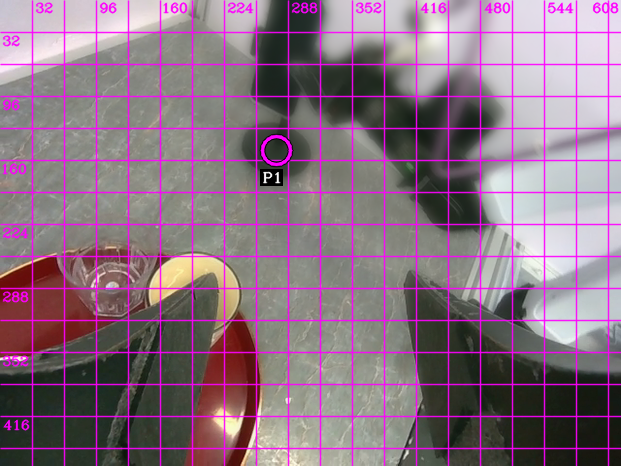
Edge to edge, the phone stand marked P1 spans 10.4 centimetres.
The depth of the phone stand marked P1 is 60.4 centimetres.
